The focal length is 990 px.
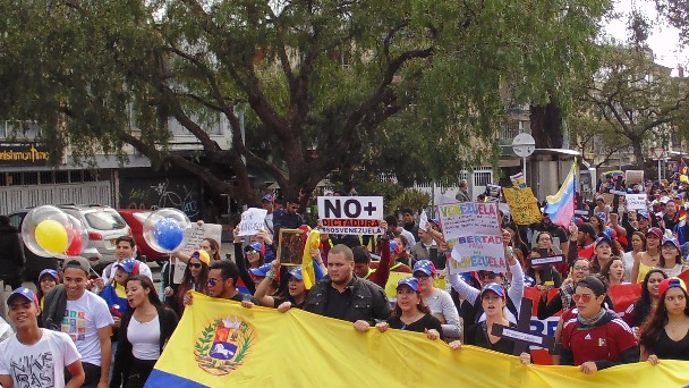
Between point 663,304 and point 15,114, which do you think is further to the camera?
point 15,114

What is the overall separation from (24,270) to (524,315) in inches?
473

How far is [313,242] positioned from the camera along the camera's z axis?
9387 mm

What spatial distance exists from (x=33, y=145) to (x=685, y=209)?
14.6 m

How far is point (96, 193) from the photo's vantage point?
3438 cm

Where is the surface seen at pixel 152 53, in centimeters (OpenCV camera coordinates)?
(-381, -279, 1995)

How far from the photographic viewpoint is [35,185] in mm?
31766

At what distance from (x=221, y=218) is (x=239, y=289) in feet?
85.7

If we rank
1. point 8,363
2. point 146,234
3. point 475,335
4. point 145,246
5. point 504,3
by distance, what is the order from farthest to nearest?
point 145,246, point 504,3, point 146,234, point 475,335, point 8,363

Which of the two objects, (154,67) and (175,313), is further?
(154,67)

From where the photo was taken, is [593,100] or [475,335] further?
[593,100]

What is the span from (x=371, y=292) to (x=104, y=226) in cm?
1707

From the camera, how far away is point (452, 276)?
1068 centimetres

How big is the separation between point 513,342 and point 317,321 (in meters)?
1.51

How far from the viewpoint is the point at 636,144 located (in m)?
43.6

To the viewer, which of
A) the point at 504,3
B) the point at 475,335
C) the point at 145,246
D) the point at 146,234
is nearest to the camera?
the point at 475,335

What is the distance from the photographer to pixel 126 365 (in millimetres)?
8297

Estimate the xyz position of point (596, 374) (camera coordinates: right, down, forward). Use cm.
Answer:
(166, 119, 638)

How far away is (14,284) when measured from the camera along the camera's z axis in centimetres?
1700

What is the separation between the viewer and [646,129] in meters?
43.8

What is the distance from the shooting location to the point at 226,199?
3945cm

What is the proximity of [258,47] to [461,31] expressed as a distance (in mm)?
4106

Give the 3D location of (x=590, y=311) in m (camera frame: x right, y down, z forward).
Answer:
(1.78, 0.85, 7.01)
